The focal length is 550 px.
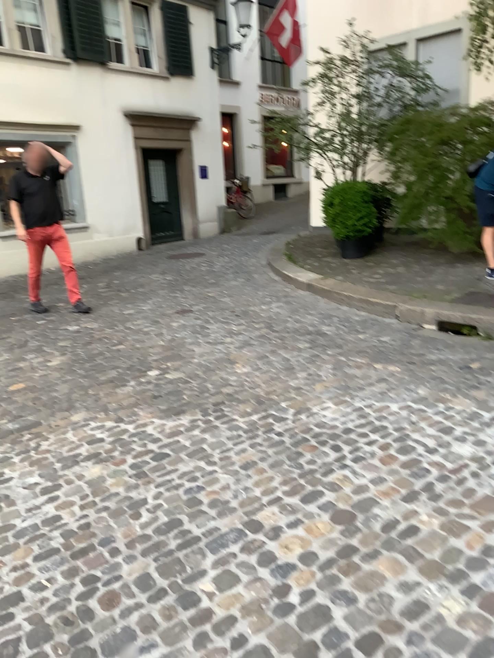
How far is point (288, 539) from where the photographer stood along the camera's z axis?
221cm

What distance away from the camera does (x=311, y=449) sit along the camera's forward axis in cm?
289

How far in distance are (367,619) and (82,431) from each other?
6.71 ft

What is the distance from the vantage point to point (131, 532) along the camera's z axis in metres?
2.34

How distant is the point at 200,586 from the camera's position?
6.57ft

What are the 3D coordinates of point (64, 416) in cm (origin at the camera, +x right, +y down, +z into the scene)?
(-117, 57, 350)

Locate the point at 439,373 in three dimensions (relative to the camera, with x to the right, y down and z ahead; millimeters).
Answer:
(1319, 314, 3771)

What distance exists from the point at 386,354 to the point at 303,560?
2.39 meters

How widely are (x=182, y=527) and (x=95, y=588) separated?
0.44 metres

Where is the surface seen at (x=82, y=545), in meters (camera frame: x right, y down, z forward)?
(-0.69, 0.91, 2.28)

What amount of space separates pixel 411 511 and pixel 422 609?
0.53 m

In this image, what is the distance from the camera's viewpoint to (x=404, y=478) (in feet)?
8.40

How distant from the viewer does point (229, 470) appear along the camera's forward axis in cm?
276

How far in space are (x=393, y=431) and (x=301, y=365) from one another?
48.1 inches

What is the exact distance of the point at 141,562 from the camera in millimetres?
2150

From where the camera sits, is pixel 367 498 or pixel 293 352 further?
pixel 293 352

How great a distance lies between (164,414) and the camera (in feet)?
11.3

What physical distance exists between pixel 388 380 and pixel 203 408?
4.14ft

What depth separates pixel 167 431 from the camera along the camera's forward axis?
321cm
